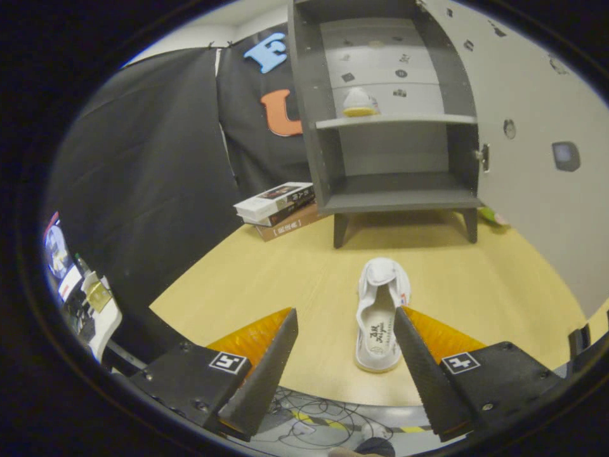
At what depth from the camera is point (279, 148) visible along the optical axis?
34.59 inches

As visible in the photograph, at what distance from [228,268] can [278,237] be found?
7.54 inches

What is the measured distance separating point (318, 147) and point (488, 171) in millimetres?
355

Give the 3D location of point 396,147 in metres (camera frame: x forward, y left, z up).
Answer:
(0.538, -0.271, 0.291)

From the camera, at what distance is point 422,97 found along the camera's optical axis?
0.418 metres

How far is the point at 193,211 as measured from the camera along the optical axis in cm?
89.5

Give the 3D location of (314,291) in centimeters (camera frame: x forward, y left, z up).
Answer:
(37.9, -1.7, -13.8)

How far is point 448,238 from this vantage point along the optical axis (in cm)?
43.2

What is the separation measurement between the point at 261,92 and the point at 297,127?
0.332m

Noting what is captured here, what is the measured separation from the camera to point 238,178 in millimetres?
1045

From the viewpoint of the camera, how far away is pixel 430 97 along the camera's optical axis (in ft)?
1.334

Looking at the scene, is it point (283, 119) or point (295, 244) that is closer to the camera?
point (295, 244)

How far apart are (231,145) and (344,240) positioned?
2.828 feet

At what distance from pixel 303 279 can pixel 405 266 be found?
218mm

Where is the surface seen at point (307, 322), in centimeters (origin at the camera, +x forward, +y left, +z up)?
(30.4, 0.1, -17.5)

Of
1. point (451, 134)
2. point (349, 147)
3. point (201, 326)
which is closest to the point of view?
point (201, 326)

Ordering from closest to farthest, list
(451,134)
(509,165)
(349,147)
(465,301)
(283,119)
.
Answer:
(509,165) → (465,301) → (451,134) → (349,147) → (283,119)

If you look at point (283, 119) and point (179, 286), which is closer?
point (179, 286)

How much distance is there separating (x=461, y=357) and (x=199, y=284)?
550mm

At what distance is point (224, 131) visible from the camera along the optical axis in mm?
934

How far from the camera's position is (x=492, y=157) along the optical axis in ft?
0.732

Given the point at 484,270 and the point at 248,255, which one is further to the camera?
the point at 248,255

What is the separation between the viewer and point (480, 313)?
0.205 meters
